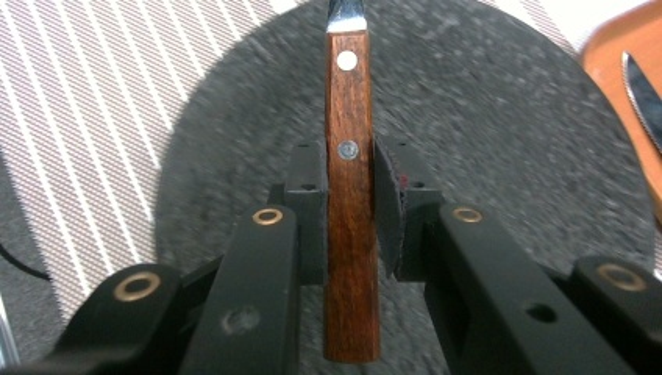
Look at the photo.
The point at (313, 252) or the point at (597, 116), farther from camera?
(a) the point at (597, 116)
(b) the point at (313, 252)
(a)
How far is the point at (419, 360) to the point at (387, 108)?
(a) 5.0 centimetres
(b) 7.7 centimetres
(c) 18.6 centimetres
(d) 12.0 centimetres
(d)
Depth to the point at (419, 360), please.
(a) 15.3 centimetres
(b) 29.2 centimetres
(a)
Relative to the camera, is the point at (387, 108) farther off than the point at (267, 208)?
(a) No
(b) Yes
(b)
What's the distance to the point at (412, 125) from the camera position?
(a) 16.8 centimetres
(b) 33.7 centimetres
(a)
